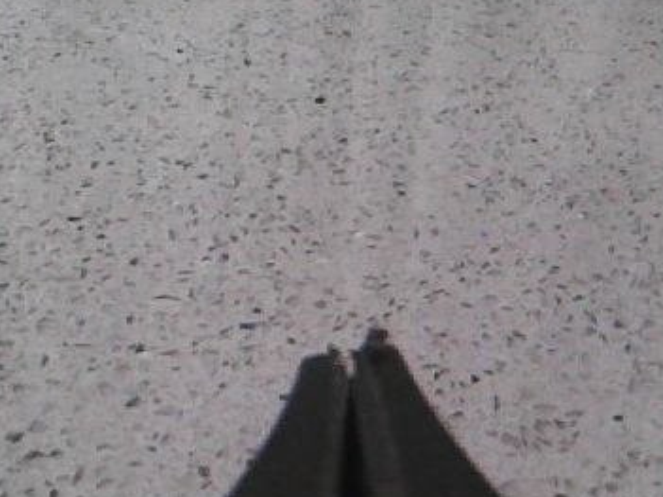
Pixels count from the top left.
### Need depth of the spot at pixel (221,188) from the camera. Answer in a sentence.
Its depth is about 22.4 cm.

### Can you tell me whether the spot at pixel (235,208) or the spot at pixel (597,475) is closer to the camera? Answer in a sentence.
The spot at pixel (597,475) is in front.

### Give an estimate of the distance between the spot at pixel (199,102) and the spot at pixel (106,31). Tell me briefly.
Around 4.8 cm, point to point.

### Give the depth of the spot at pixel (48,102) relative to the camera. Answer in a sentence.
It's 24.6 cm away.

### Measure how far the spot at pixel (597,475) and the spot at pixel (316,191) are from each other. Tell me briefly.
Somewhere around 9.2 cm.

